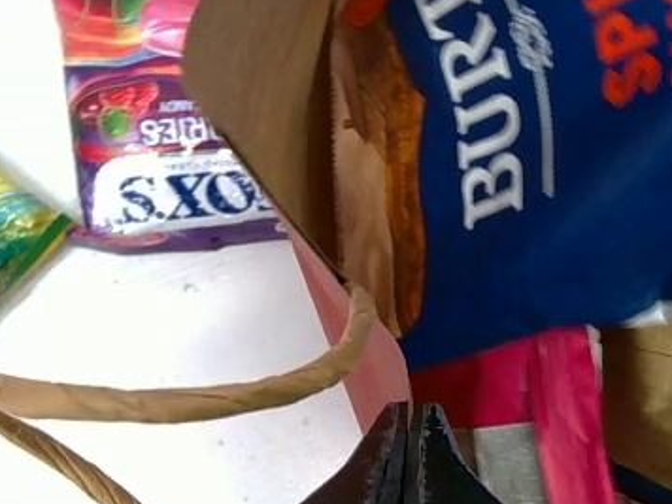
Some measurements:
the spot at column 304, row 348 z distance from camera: 14.8 in
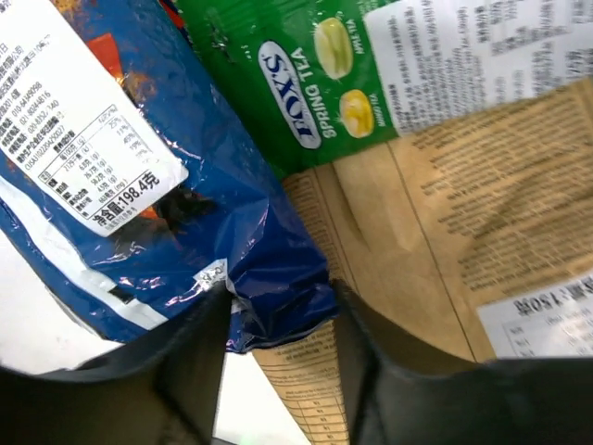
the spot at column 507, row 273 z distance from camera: 5.5 in
